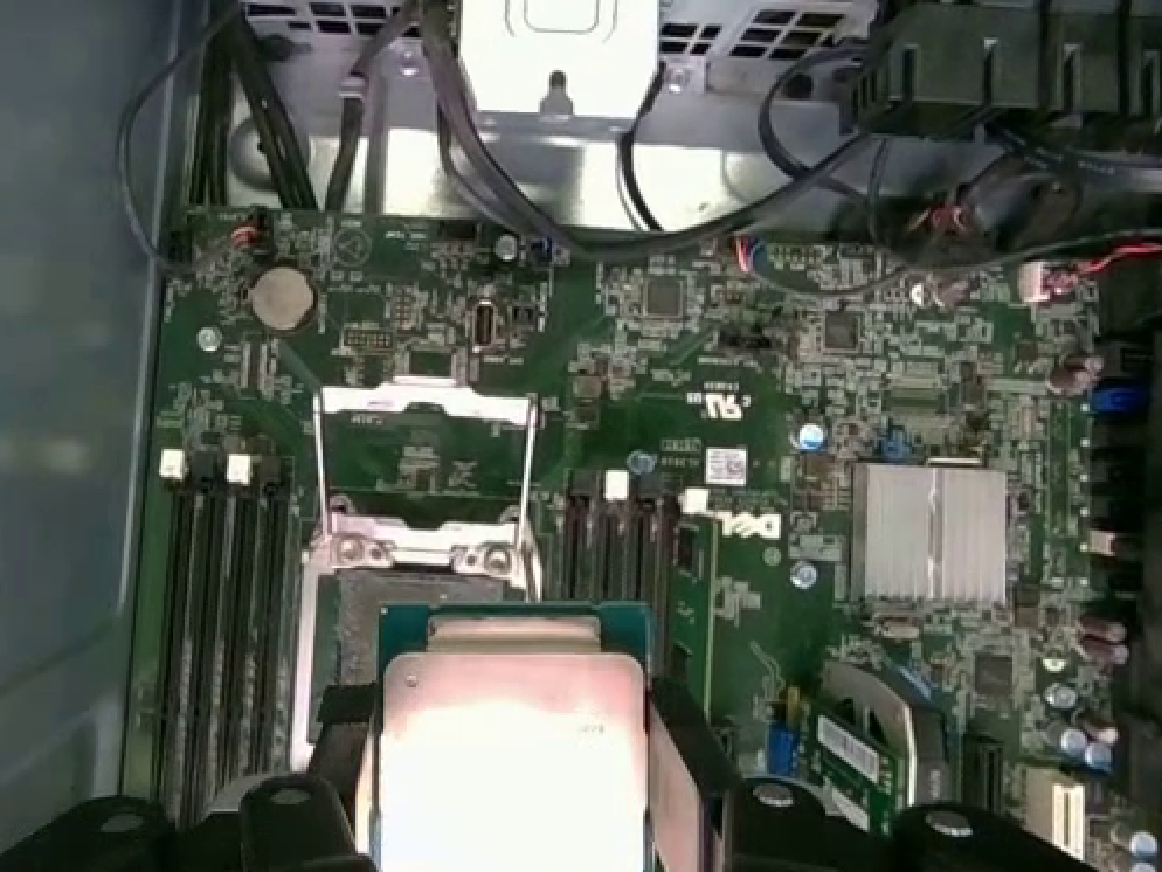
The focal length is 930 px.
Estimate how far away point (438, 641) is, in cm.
15.1
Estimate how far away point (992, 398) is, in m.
0.297
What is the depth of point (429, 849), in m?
0.147
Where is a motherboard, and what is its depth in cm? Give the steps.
Pixel: (407, 407)
Endpoints: (147, 511), (1085, 569)
Span in the image = sqrt((1085 - 147)^2 + (569 - 511)^2) = 940 px
Actual span ≈ 29.9 cm
Depth = focal length * actual span / span in the image = 930 * 29.9 / 940 = 29.6 cm
